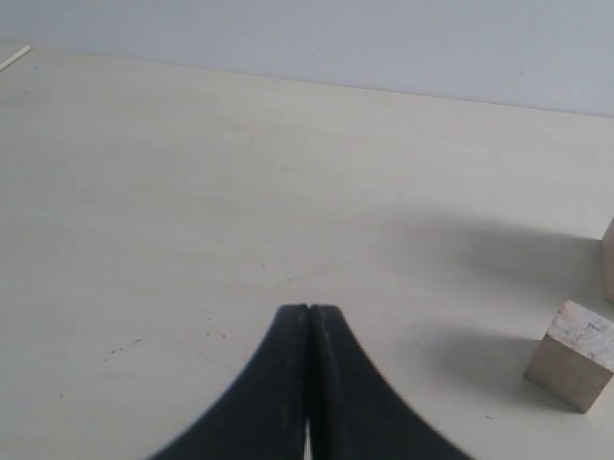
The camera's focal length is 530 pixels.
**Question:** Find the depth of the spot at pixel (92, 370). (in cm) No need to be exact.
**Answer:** The camera is 31cm from the spot at pixel (92, 370).

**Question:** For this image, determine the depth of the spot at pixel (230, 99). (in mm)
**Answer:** The camera is 592mm from the spot at pixel (230, 99).

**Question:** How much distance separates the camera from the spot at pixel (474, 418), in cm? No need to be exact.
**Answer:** The spot at pixel (474, 418) sits about 31cm away.

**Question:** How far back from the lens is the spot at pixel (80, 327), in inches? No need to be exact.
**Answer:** 13in or so.

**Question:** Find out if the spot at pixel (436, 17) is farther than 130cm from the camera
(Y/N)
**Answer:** N

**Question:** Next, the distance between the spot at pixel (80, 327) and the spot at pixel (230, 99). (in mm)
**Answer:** Straight line: 337mm.

